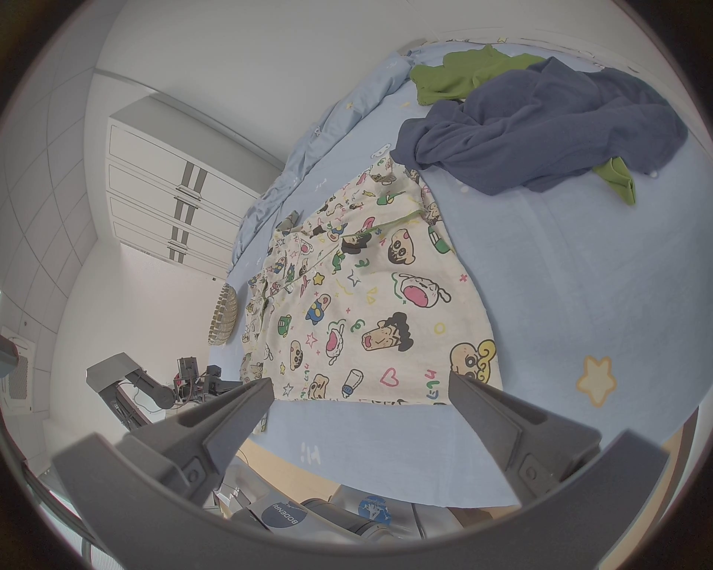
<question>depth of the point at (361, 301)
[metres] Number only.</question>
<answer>0.254</answer>
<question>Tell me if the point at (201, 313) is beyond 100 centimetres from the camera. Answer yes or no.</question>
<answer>Yes</answer>
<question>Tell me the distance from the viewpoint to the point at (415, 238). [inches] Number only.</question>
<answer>8.7</answer>
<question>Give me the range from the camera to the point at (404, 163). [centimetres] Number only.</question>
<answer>24.7</answer>
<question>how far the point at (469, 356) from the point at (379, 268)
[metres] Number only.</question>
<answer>0.150</answer>
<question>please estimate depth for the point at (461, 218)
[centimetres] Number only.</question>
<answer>19.4</answer>
